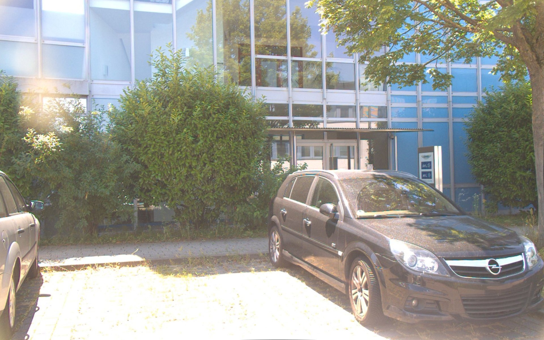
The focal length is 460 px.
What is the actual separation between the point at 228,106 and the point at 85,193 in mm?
3530

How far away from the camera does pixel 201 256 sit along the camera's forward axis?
7.55 metres

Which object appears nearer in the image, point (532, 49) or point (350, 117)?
point (532, 49)

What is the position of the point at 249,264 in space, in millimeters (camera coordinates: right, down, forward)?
(-447, 1510, 7469)

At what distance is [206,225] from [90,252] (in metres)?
3.26

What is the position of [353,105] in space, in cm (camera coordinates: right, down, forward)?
(260, -199, 1536)

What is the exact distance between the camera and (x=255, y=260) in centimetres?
767

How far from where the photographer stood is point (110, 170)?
8808 millimetres

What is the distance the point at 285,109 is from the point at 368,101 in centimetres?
287

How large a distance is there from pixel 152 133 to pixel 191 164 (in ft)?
3.28

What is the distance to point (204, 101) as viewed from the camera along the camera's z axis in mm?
9858

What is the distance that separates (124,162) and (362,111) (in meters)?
10.4

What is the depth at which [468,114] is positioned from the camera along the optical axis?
47.8 ft

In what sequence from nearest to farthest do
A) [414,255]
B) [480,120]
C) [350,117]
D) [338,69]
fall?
1. [414,255]
2. [480,120]
3. [350,117]
4. [338,69]

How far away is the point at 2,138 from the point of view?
326 inches

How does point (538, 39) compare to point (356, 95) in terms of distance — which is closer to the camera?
point (538, 39)

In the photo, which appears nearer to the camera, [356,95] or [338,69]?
[356,95]

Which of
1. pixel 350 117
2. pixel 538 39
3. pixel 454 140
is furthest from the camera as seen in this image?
pixel 454 140

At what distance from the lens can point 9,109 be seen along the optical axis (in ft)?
28.3

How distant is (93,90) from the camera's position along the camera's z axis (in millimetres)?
12810

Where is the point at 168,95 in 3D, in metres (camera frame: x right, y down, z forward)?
(-2.29, -1.45, 9.69)

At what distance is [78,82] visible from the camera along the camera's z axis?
1248cm

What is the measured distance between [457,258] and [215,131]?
254 inches
